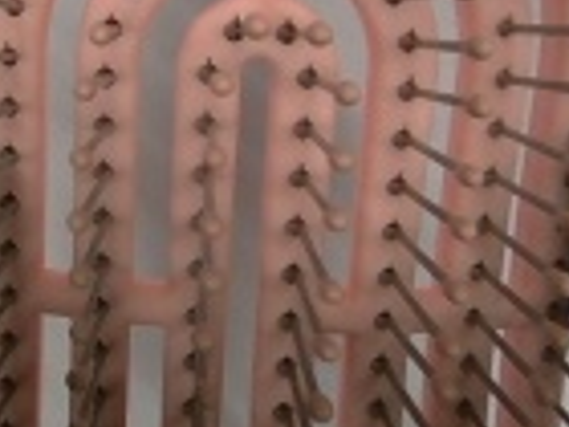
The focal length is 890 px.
If I'm looking through this camera, how far away is the spot at pixel column 375, row 274? (in m)
=> 0.084
If I'm looking through this camera, how far away is the spot at pixel column 534, row 347? (in m)
=> 0.086
If I'm looking through this camera, how far away is the spot at pixel column 404, row 46? (in m)
=> 0.080
If I'm looking through this camera, how far away is the spot at pixel column 457, row 213? (in m)
=> 0.083
If I'm looking through this camera, how far away is the spot at pixel column 18, row 95? (in m)
=> 0.078
If I'm looking through this camera, how far away is the spot at pixel column 119, row 91? (in m)
=> 0.079
How far off is the spot at pixel column 314, row 119 from whoever took this picture? (in m)
=> 0.080
Give the 3D distance separating the spot at pixel column 534, row 347 and the spot at pixel column 457, row 213. (in m)
=> 0.014
